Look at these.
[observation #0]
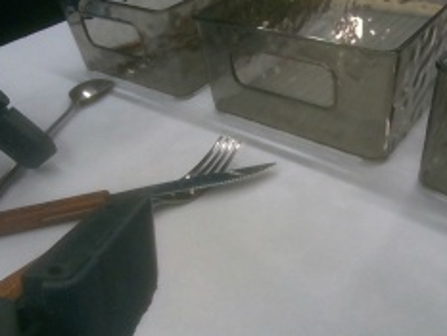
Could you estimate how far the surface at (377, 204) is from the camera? Roughly 23.6 cm.
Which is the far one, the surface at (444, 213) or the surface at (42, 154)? The surface at (42, 154).
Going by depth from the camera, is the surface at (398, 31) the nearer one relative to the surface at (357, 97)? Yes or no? No.
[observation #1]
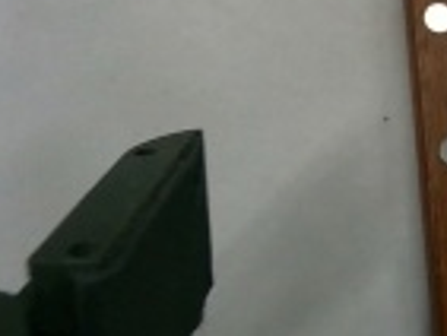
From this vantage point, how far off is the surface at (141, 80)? Roughly 15.0 cm.
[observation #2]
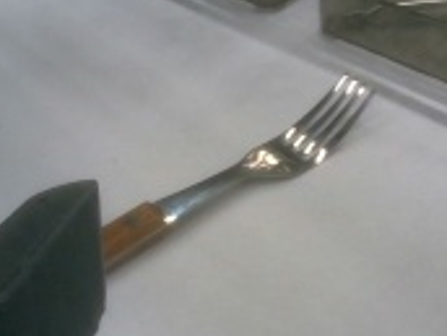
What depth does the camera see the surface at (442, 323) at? Roughly 17.9 cm.
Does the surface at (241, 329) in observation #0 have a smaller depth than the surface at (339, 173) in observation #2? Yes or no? Yes.
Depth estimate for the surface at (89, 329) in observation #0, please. Roughly 7.0 cm.
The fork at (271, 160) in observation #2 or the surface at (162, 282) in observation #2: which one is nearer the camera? The surface at (162, 282) in observation #2.
